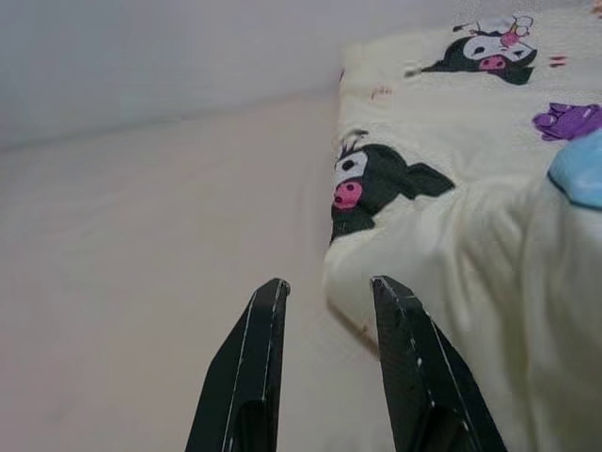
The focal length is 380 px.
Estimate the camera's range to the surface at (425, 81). 679 millimeters
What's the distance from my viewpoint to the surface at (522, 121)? 505 millimeters
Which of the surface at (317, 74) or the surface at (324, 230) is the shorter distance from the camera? the surface at (324, 230)
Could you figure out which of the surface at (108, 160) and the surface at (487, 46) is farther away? the surface at (108, 160)
